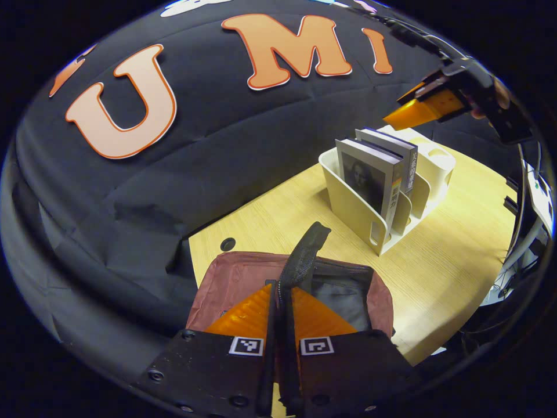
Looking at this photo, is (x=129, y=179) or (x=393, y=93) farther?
(x=393, y=93)

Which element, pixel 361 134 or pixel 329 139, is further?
pixel 329 139

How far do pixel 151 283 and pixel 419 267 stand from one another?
2.450 ft

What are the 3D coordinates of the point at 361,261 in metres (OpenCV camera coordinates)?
(0.200, 0.142, 0.400)

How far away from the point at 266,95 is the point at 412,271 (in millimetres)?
610

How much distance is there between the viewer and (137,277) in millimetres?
419

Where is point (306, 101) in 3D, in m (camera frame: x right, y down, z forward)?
(0.086, -0.364, 0.467)

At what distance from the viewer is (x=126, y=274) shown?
0.39 meters

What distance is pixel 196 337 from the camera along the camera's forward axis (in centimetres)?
5.9

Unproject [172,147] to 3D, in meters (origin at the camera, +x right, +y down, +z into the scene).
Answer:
(-0.269, -0.178, 0.392)

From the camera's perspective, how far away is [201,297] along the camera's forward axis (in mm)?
330

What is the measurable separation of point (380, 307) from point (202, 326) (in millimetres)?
349

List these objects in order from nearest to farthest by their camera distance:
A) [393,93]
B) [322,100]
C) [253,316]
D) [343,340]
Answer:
1. [343,340]
2. [253,316]
3. [322,100]
4. [393,93]

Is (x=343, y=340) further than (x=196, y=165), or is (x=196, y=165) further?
(x=196, y=165)

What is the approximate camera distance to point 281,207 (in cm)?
62.6

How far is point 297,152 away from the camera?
1.979 ft

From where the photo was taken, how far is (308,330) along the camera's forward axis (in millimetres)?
76

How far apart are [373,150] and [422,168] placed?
9.62 inches

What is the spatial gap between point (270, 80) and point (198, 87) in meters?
0.18

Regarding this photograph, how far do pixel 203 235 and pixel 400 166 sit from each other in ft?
2.13

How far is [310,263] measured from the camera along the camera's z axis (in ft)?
0.51

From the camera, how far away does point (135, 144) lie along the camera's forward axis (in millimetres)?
334

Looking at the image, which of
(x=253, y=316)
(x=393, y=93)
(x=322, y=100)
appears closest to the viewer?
(x=253, y=316)
